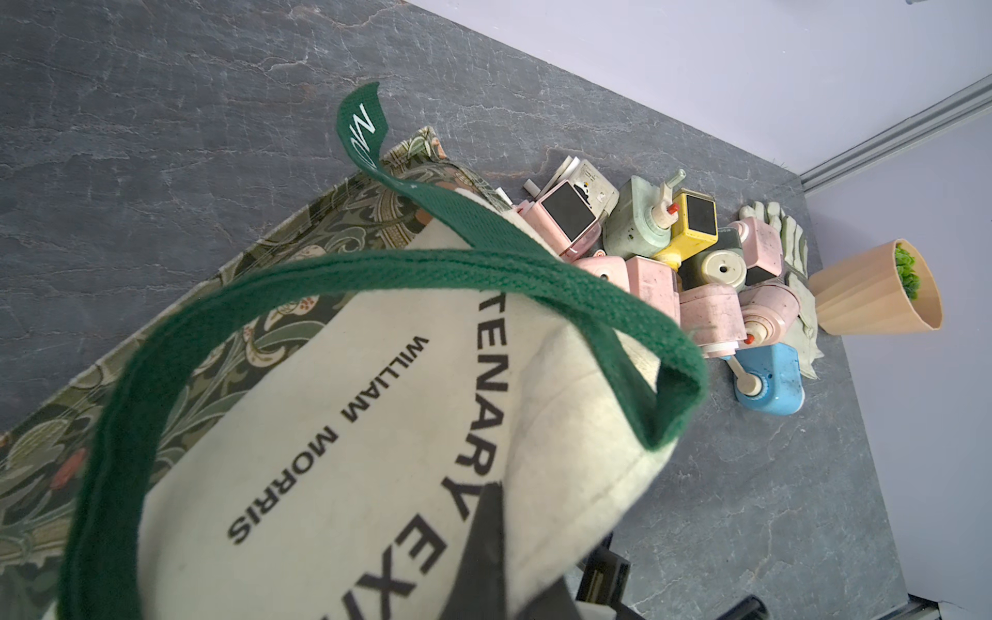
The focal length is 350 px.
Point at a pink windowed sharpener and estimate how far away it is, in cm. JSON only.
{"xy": [711, 306], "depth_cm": 38.1}
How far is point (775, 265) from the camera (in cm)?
49.9
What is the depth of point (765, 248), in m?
0.50
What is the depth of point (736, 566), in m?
0.41
